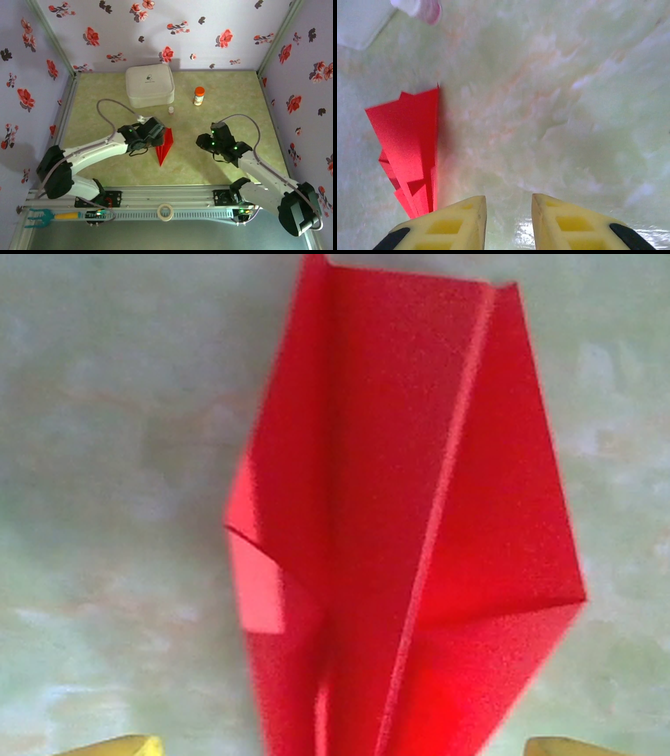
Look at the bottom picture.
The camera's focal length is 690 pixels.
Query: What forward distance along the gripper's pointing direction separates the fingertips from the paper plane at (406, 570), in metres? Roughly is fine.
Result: 0.07 m.
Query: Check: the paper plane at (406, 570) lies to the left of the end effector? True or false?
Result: False.
